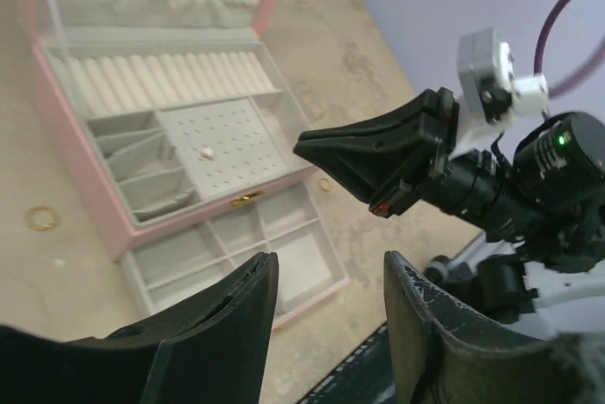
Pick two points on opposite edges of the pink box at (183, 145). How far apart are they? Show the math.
Real size ≈ 23.9 cm
Endpoints: (69, 171), (305, 118)
Apparent size = √((305 − 69)² + (171 − 118)²) = 242 px
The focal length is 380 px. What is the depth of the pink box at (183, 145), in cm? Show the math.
Depth = focal length × real size ÷ apparent size = 380 × 23.9 ÷ 242 = 37.5 cm
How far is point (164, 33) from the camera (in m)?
0.372
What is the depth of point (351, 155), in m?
0.308
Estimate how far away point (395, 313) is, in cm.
11.0
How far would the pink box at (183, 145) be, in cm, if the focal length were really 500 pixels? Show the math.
Depth = focal length × real size ÷ apparent size = 500 × 23.9 ÷ 242 = 49.4 cm
